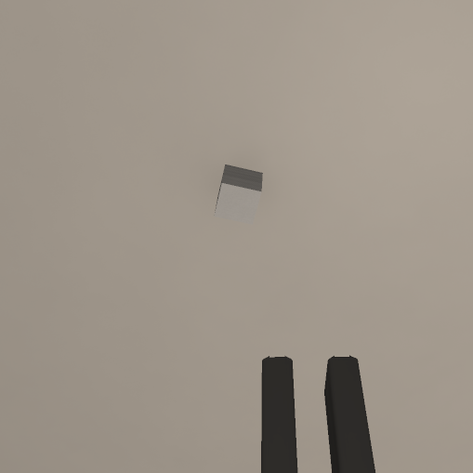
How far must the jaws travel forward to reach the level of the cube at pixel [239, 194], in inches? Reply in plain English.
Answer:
In the pointing direction, the distance still to close between the jaws and the cube at pixel [239, 194] is 7.0 inches.
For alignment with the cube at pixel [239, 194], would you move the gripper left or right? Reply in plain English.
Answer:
The cube at pixel [239, 194] lies to the gripper's left.
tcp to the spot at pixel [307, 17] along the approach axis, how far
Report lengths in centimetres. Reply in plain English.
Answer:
Projected onto the approach axis, the distance from the fingertips to the spot at pixel [307, 17] comes to 20.5 centimetres.
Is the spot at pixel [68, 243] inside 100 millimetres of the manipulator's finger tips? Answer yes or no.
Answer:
no
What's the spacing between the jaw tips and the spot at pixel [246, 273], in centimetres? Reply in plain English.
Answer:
The gap from the gripper tips to the spot at pixel [246, 273] is around 24.4 centimetres.
